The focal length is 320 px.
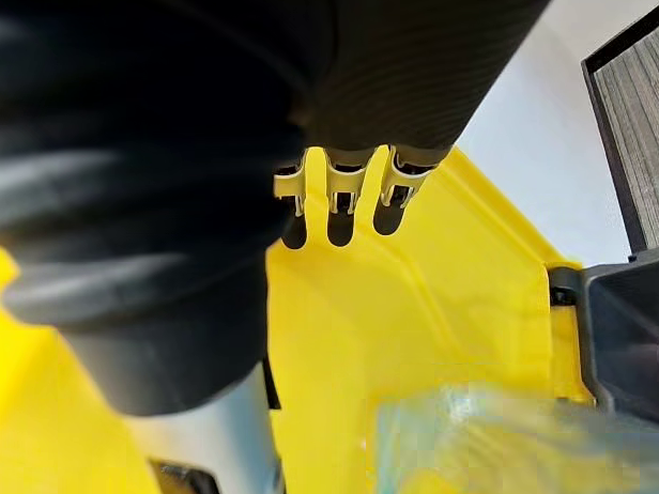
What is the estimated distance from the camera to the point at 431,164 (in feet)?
0.358

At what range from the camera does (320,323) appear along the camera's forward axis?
20.0 centimetres

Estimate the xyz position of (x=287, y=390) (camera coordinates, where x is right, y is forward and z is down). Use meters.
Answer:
(-0.021, 0.159, 0.072)

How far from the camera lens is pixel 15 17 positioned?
3.3 cm

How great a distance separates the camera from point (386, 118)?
7.7cm

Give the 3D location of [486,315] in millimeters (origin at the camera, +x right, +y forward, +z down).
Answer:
(131, 271, 58)

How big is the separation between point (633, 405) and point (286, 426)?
0.265 meters

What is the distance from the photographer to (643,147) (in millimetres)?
630

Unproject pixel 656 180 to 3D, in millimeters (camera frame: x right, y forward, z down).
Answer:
(584, 582, -119)

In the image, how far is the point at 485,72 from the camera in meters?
0.065

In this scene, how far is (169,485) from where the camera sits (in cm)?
5.9

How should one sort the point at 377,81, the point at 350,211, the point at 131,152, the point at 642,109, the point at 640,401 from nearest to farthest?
the point at 131,152
the point at 377,81
the point at 350,211
the point at 640,401
the point at 642,109

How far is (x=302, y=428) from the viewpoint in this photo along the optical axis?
17.5 cm

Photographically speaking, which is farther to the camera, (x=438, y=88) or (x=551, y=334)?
(x=551, y=334)

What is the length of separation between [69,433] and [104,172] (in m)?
0.150

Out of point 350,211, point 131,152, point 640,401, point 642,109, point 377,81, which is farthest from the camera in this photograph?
point 642,109

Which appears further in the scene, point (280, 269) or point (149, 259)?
point (280, 269)

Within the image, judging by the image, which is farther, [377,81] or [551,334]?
[551,334]

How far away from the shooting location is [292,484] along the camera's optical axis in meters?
0.165

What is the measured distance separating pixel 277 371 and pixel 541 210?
0.367 meters

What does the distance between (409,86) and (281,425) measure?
0.538ft

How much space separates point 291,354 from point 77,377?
0.101 meters

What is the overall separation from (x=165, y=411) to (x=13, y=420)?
0.426 ft
